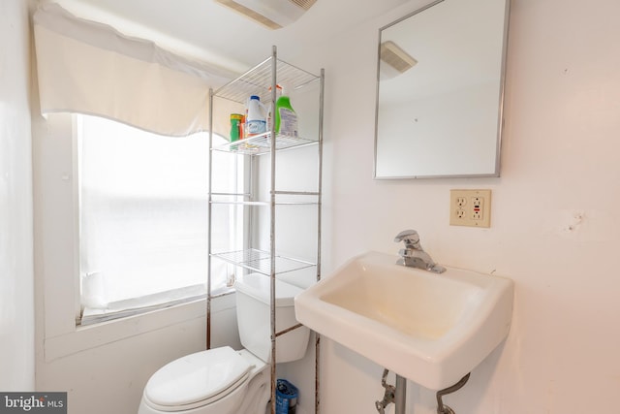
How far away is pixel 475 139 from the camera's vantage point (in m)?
0.83

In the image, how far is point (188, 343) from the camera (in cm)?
149

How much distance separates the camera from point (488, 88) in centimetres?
80

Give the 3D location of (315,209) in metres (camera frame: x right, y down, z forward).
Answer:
(0.03, 0.02, 1.35)

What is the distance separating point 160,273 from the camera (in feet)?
4.69

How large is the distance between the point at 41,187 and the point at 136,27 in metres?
0.84

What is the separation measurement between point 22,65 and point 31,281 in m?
0.80

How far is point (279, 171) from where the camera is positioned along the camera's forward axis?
1.56 meters

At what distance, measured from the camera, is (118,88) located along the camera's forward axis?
1.20 m

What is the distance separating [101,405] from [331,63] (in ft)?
6.43

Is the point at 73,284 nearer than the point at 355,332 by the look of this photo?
No

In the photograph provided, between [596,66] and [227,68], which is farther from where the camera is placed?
[227,68]

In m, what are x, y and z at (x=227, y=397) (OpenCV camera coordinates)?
(-0.34, 0.77, 1.05)

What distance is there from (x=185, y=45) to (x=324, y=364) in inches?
71.3

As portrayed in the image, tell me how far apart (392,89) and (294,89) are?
0.62 metres

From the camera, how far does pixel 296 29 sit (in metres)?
1.23

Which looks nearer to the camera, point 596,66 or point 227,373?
point 596,66

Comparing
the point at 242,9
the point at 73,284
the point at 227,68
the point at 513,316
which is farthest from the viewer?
the point at 227,68

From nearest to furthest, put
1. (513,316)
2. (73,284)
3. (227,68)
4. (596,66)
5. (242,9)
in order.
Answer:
(596,66) → (513,316) → (242,9) → (73,284) → (227,68)

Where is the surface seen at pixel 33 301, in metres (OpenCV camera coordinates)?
(-1.11, 0.38, 1.05)

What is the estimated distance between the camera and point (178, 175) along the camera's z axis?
149 centimetres

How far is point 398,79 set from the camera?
1012 millimetres

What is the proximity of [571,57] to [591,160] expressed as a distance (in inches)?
11.0
